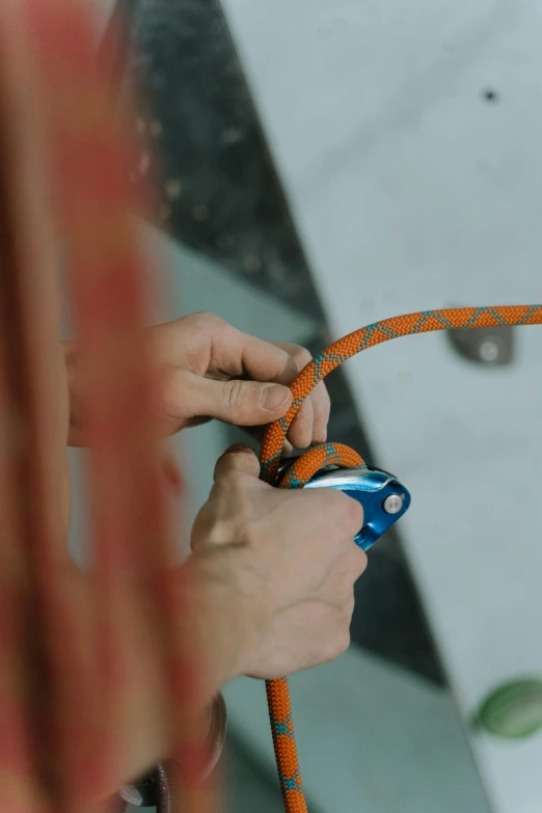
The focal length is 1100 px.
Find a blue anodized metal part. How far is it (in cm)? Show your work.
Pixel: (370, 496)
Edges: (322, 469), (400, 518)
Size in the image = sqrt((400 - 322)^2 + (518 - 469)^2) = 92 px
Actual size: about 4.6 cm
Distance from the camera = focal length * actual size / size in the image = 1100 * 4.6 / 92 = 55.0 cm
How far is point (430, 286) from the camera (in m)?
0.721
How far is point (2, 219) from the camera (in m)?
0.355
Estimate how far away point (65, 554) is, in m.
0.356
